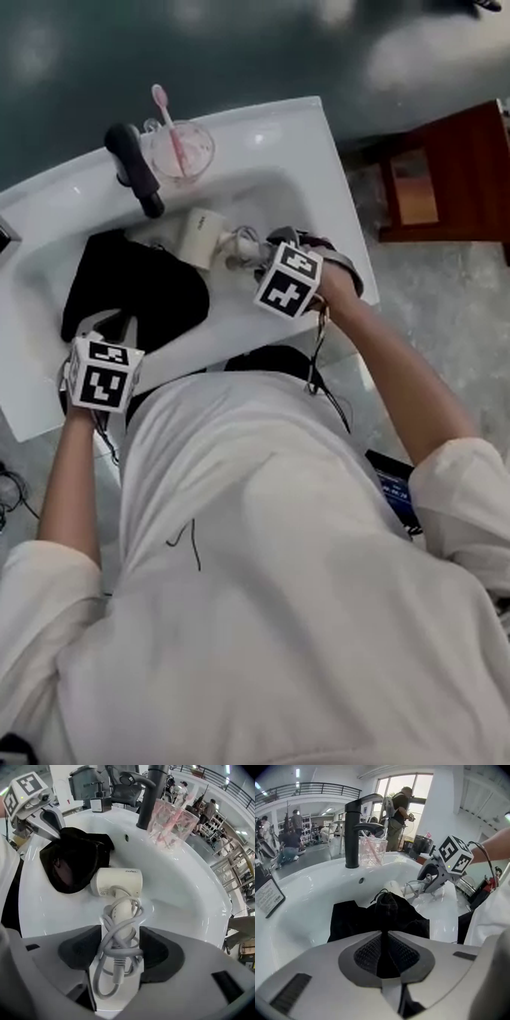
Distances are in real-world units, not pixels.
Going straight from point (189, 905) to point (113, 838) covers 0.281 m.
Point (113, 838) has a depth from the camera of 0.215 m.
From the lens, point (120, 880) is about 0.152 m away.
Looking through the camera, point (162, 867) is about 0.154 m away.
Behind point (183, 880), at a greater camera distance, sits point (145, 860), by 0.045 m.
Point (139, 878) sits 0.158 m from the camera.
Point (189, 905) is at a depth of 0.131 m.
